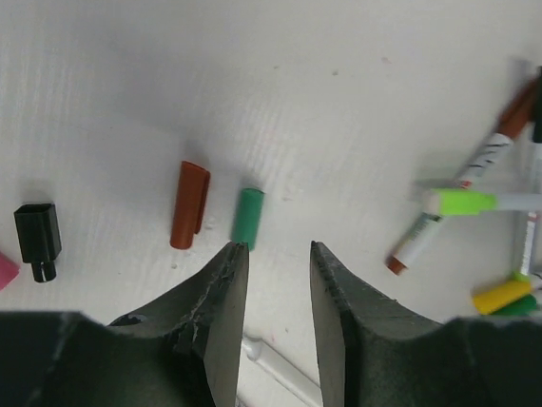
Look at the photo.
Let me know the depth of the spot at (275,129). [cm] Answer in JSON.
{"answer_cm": 18.1}
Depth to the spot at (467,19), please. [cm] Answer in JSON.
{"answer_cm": 18.9}
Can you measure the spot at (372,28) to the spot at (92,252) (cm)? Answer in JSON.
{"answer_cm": 17.1}
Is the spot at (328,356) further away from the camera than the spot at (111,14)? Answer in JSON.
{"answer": false}
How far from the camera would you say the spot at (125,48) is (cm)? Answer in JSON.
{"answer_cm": 15.5}
